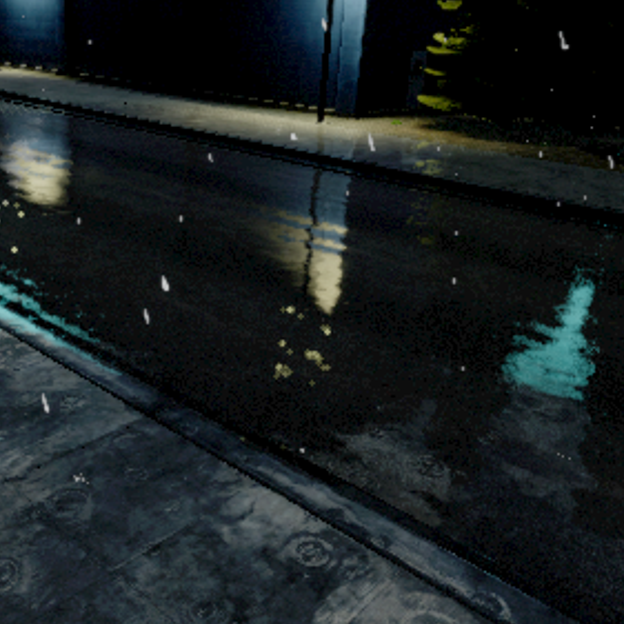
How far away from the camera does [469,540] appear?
17.1 feet

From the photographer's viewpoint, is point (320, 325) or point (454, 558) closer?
point (454, 558)

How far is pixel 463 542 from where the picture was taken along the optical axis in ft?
17.0

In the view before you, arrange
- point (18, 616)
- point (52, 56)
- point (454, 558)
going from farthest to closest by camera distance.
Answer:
point (52, 56), point (454, 558), point (18, 616)

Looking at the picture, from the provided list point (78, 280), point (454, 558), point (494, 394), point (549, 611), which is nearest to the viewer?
point (549, 611)

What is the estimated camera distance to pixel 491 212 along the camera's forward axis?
588 inches

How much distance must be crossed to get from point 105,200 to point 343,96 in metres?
17.0

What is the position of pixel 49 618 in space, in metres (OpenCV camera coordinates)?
(-1.42, 1.63, 3.83)

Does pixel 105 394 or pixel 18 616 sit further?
pixel 105 394

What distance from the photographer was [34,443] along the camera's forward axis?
17.4ft

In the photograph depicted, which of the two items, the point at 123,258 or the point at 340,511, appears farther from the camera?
the point at 123,258

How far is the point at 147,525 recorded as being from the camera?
15.1 ft

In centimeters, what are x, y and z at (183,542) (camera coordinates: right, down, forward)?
(-82, 142, 447)

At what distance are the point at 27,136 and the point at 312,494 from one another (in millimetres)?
17841

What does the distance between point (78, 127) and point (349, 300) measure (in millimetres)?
15782

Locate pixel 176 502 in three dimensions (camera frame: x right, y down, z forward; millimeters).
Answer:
(-929, 1273, 4823)

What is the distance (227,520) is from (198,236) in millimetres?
7521

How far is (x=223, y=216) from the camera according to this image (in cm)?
1295

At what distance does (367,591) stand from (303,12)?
93.3 ft

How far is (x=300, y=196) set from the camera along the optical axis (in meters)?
15.0

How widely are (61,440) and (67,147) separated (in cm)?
1486

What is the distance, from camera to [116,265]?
996cm

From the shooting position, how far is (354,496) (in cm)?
542
